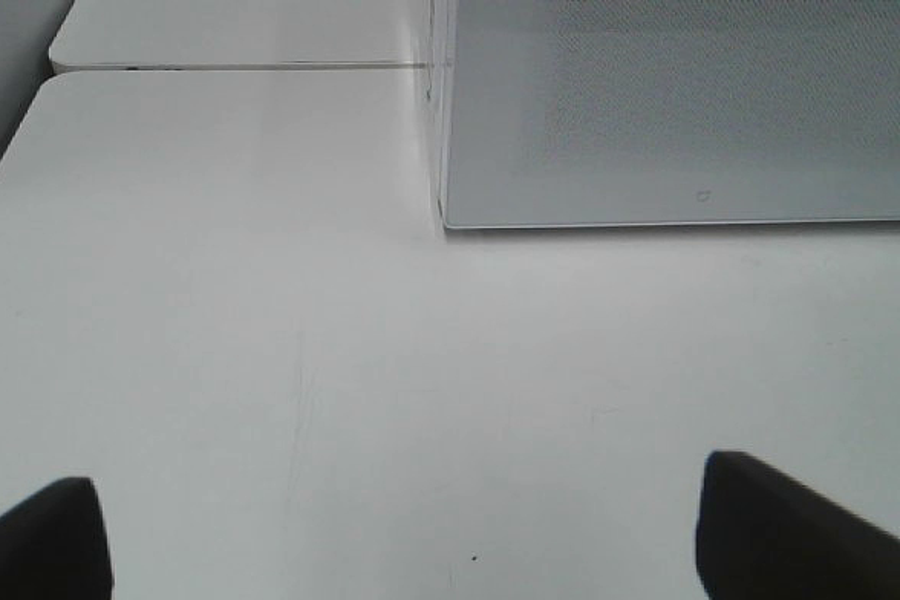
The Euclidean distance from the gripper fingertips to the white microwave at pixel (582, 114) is 0.39 m.
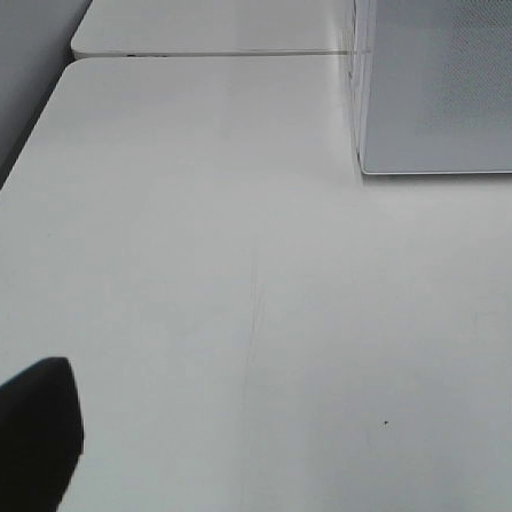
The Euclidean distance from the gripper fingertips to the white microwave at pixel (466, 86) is 0.40 m.
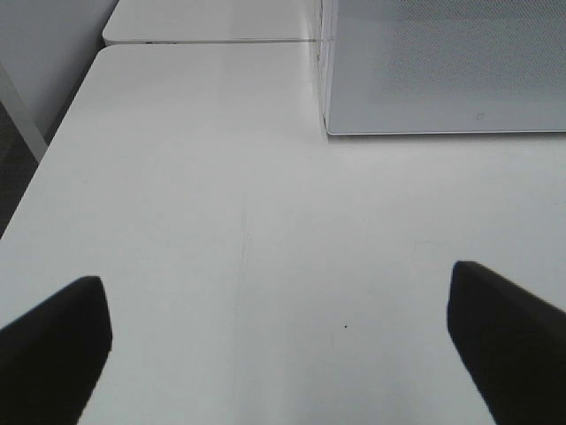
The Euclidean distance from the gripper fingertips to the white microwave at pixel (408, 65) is 0.41 m.
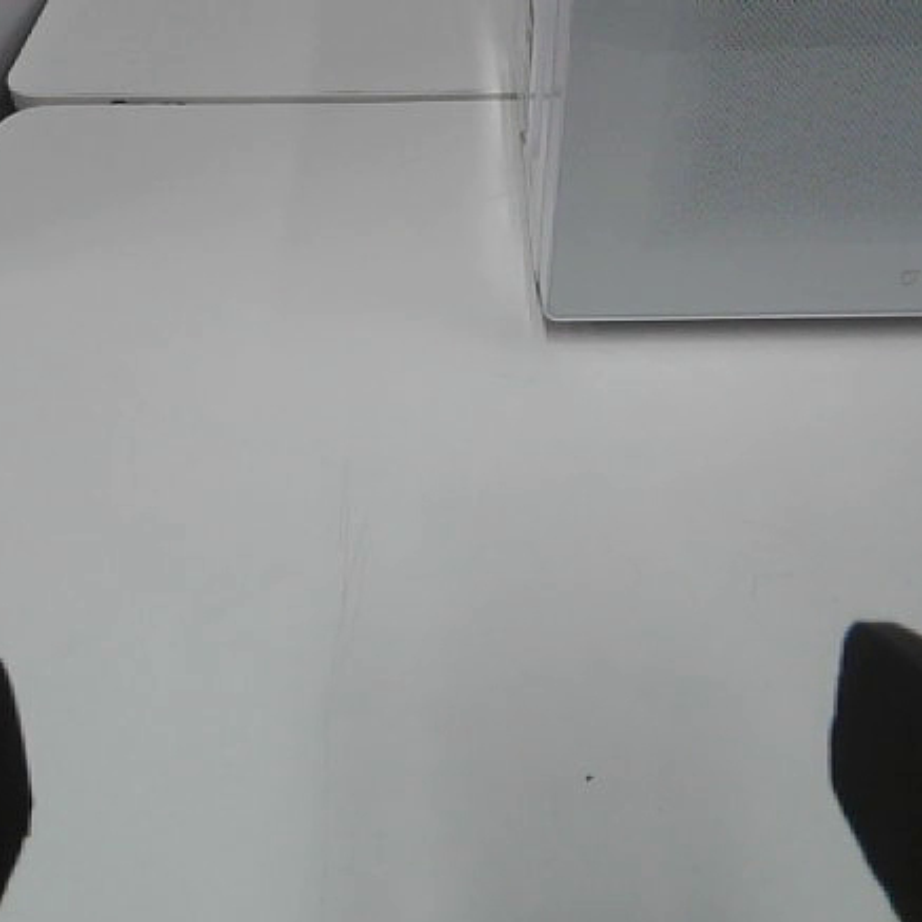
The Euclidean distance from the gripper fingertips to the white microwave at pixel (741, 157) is 0.41 m.
